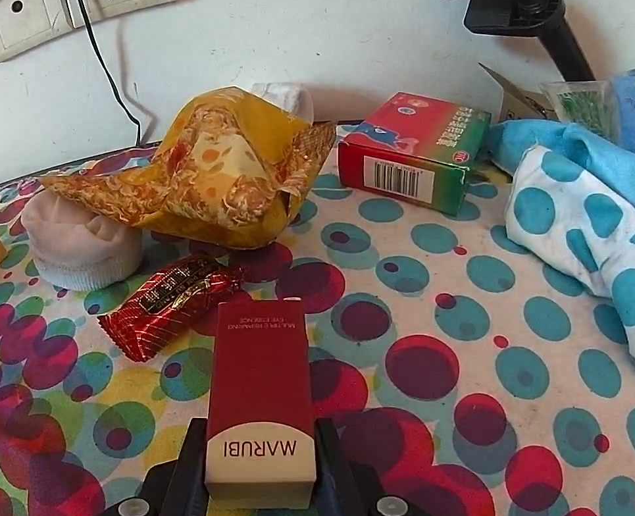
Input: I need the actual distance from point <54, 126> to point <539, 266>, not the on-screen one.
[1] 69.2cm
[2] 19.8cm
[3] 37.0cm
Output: [3] 37.0cm
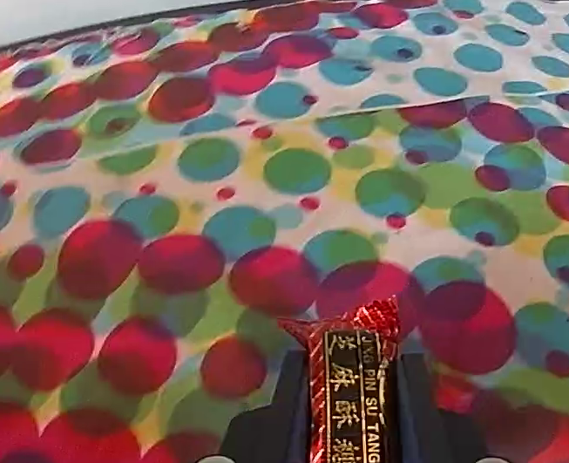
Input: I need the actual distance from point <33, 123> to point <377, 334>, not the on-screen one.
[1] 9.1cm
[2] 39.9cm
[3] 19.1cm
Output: [3] 19.1cm
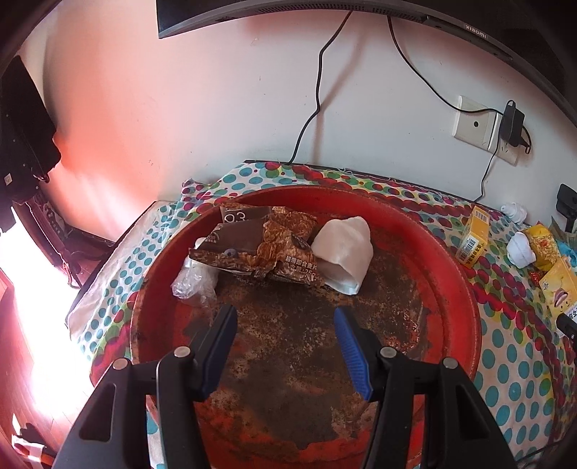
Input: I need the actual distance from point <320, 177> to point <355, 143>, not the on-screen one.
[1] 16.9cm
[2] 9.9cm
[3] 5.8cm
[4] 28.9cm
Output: [2] 9.9cm
